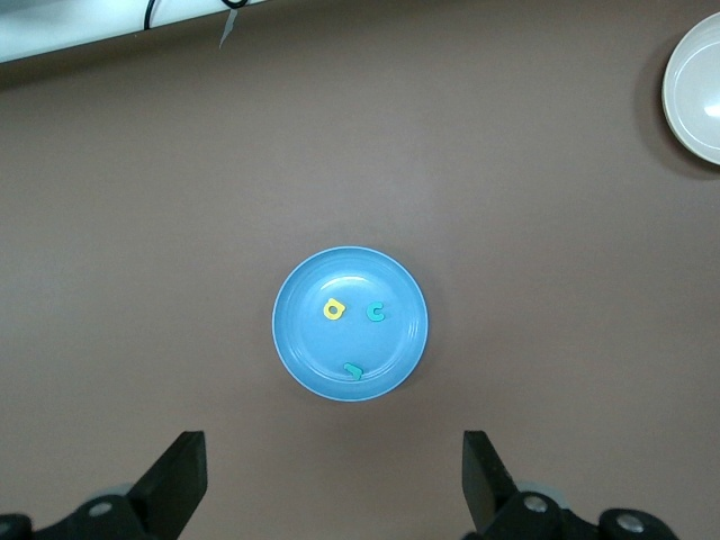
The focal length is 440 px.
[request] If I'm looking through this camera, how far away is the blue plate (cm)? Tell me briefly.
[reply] 57.0 cm, roughly.
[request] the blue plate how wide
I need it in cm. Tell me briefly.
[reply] Approximately 19.8 cm.
